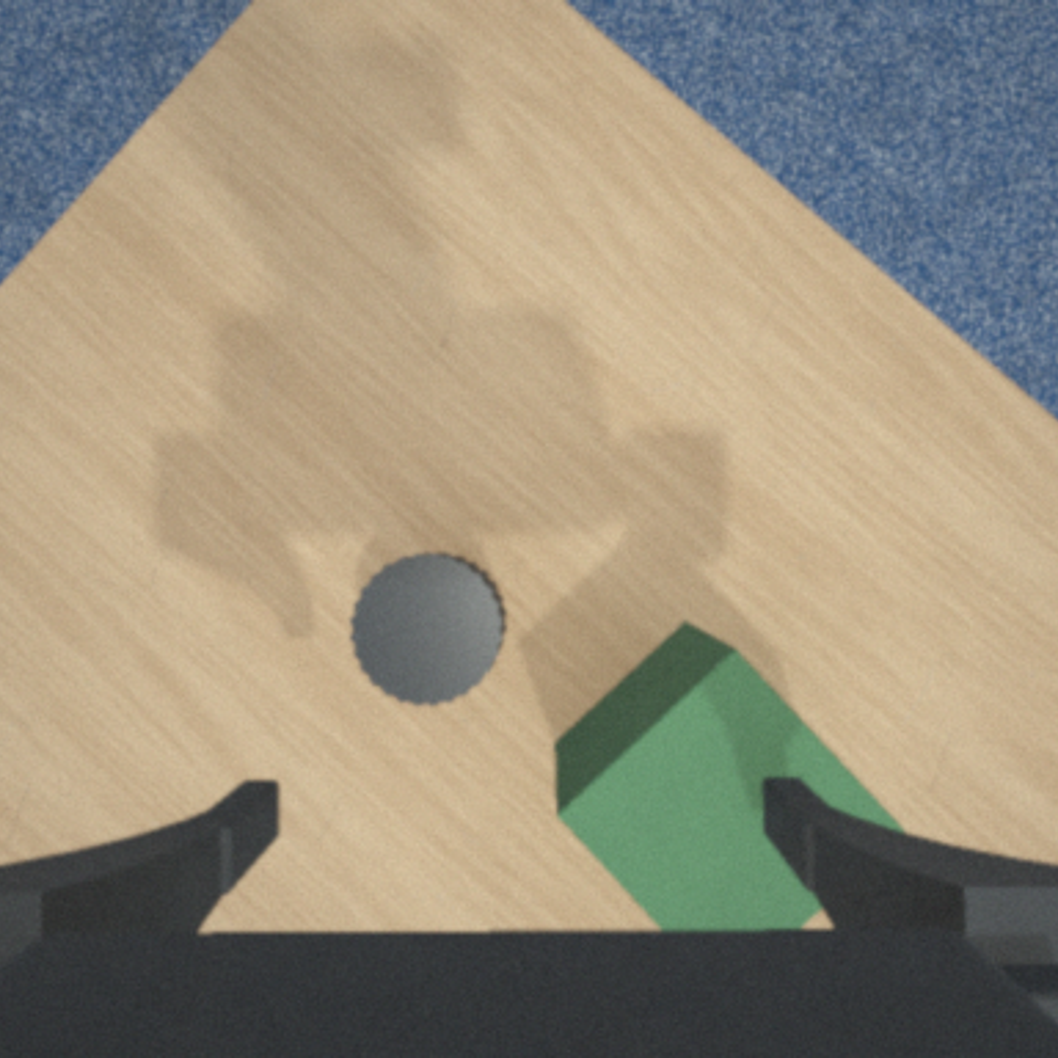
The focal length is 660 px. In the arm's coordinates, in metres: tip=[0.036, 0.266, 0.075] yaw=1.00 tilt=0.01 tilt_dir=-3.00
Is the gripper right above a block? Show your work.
Block: at (698, 786)
Spot straight below the gripper: (528, 728)
Gap right in the picture ≈ 0.042 m
Gap up in the picture ≈ 0.002 m
Picture right, in the arm's axes = (cos(yaw), sin(yaw)) = (cos(1.00), sin(1.00)) = (0.540, 0.841)
Picture up, in the arm's axes = (-sin(yaw), cos(yaw)) = (-0.841, 0.540)
Move = gap right × picture right + gap up × picture up = 0.042 × (0.540, 0.841) + 0.002 × (-0.841, 0.540) = (0.021, 0.036) m
Goal = tip + move = (0.036, 0.266) + (0.021, 0.036) = (0.057, 0.302) m
Length of the move = √(0.021² + 0.036²) = 0.042 m
Lined up (within 0.02 m)? 0.042 ≥ 0.02, so no
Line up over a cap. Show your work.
Cap: at (428, 629)
Spot straight below the gripper: (528, 728)
Gap right in the picture ≈ -0.028 m
Gap up in the picture ≈ 0.036 m
Picture right, in the arm's axes = (cos(yaw), sin(yaw)) = (cos(1.00), sin(1.00)) = (0.540, 0.841)
Picture up, in the arm's axes = (-sin(yaw), cos(yaw)) = (-0.841, 0.540)
Move = gap right × picture right + gap up × picture up = -0.028 × (0.540, 0.841) + 0.036 × (-0.841, 0.540) = (-0.045, -0.004) m
Goal = tip + move = (0.036, 0.266) + (-0.045, -0.004) = (-0.009, 0.262) m
Length of the move = √((-0.045)² + (-0.004)²) = 0.045 m
Lined up before the move (within 0.02 m)? 0.045 ≥ 0.02, so no
